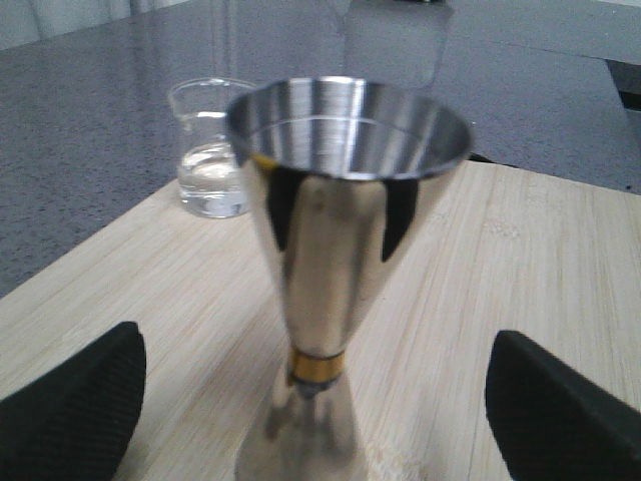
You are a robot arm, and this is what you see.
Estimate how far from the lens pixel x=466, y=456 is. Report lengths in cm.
16.4 centimetres
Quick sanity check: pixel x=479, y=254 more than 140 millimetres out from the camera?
Yes
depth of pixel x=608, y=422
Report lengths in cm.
7.7 centimetres
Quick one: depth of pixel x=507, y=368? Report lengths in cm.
10.6 centimetres
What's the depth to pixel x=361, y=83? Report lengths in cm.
11.0 centimetres
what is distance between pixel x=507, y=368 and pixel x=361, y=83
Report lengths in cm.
6.9 centimetres
